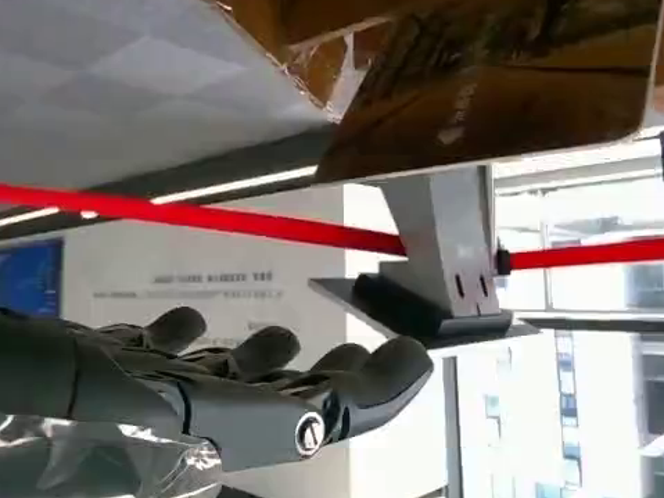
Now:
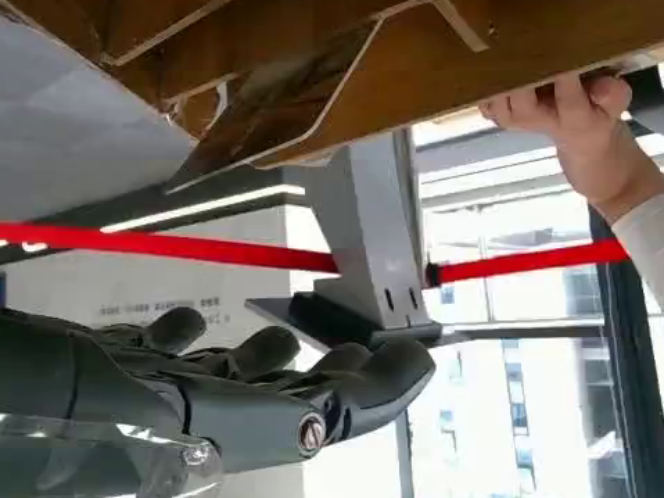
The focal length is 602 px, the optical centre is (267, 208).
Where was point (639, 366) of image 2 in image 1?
out of view
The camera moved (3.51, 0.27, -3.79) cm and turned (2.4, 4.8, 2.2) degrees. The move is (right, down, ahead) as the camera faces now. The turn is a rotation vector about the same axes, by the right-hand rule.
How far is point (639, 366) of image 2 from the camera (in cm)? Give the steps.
In image 1: out of view, so can't triangulate
Estimated depth ≈ 284.9 cm
